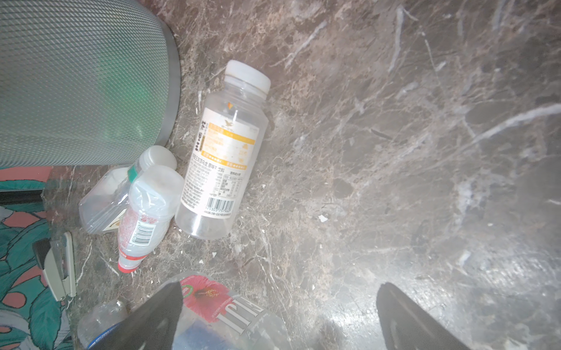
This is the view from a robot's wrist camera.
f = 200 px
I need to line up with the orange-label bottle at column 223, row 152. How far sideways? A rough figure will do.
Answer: left: 4 cm
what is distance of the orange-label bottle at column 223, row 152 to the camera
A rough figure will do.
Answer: approximately 16 cm
